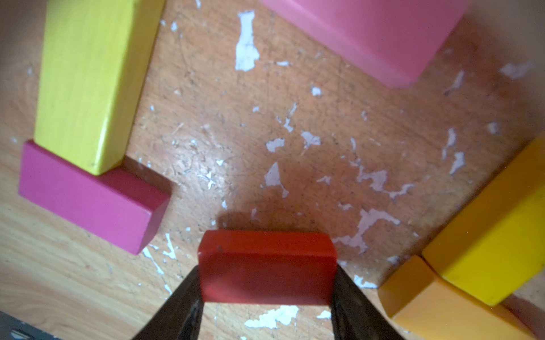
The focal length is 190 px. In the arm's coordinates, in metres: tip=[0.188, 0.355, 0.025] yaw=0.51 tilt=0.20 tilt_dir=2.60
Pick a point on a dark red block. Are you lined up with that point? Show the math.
Dark red block: pixel (266, 266)
Spot straight below the gripper: (267, 274)
Error right in the picture ≈ 0.000 m
Error up in the picture ≈ 0.013 m
Picture right, in the arm's axes = (cos(yaw), sin(yaw)) = (cos(0.51), sin(0.51)) = (0.873, 0.488)
Picture up, in the arm's axes = (-sin(yaw), cos(yaw)) = (-0.488, 0.873)
Move = error right × picture right + error up × picture up = 0.000 × (0.873, 0.488) + 0.013 × (-0.488, 0.873) = (-0.006, 0.011) m
New position = tip + move = (0.188, 0.355) + (-0.006, 0.011) = (0.182, 0.366) m
Length of the move = √((-0.006)² + 0.011²) = 0.013 m
Lined up (within 0.02 m)? 0.013 < 0.02, so yes
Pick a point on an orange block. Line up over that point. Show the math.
Orange block: pixel (436, 306)
Spot straight below the gripper: (267, 274)
Error right in the picture ≈ 0.077 m
Error up in the picture ≈ -0.005 m
Picture right, in the arm's axes = (cos(yaw), sin(yaw)) = (cos(0.51), sin(0.51)) = (0.873, 0.488)
Picture up, in the arm's axes = (-sin(yaw), cos(yaw)) = (-0.488, 0.873)
Move = error right × picture right + error up × picture up = 0.077 × (0.873, 0.488) + (-0.005) × (-0.488, 0.873) = (0.070, 0.033) m
New position = tip + move = (0.188, 0.355) + (0.070, 0.033) = (0.258, 0.388) m
Length of the move = √(0.070² + 0.033²) = 0.077 m
Lined up already (within 0.02 m)? 0.077 ≥ 0.02, so no
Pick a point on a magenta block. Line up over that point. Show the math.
Magenta block: pixel (88, 200)
Spot straight below the gripper: (267, 274)
Error right in the picture ≈ -0.082 m
Error up in the picture ≈ 0.036 m
Picture right, in the arm's axes = (cos(yaw), sin(yaw)) = (cos(0.51), sin(0.51)) = (0.873, 0.488)
Picture up, in the arm's axes = (-sin(yaw), cos(yaw)) = (-0.488, 0.873)
Move = error right × picture right + error up × picture up = -0.082 × (0.873, 0.488) + 0.036 × (-0.488, 0.873) = (-0.089, -0.009) m
New position = tip + move = (0.188, 0.355) + (-0.089, -0.009) = (0.099, 0.346) m
Length of the move = √((-0.089)² + (-0.009)²) = 0.089 m
Lined up already (within 0.02 m)? 0.089 ≥ 0.02, so no
